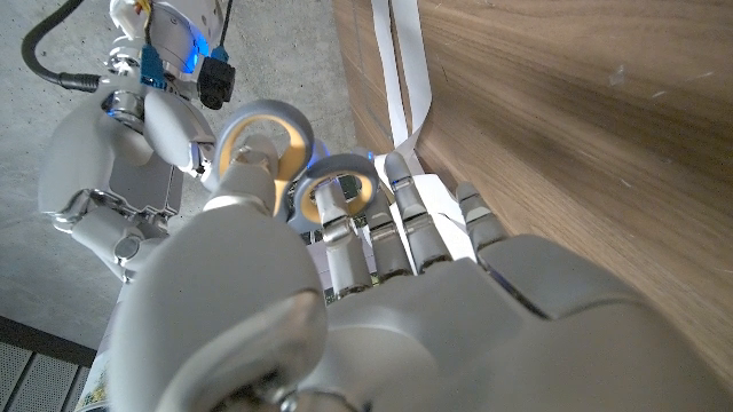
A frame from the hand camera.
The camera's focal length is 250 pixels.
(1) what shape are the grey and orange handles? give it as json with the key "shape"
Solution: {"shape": "rounded loops"}
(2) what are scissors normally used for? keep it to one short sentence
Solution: they're used for cutting things like paper or fabric.
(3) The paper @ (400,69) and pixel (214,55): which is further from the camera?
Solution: the paper @ (400,69)
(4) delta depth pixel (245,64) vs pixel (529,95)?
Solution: 0.532 m
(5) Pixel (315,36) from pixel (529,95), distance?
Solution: 0.725 m
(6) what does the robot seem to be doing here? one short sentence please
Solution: it seems to be cutting paper into strips with scissors.
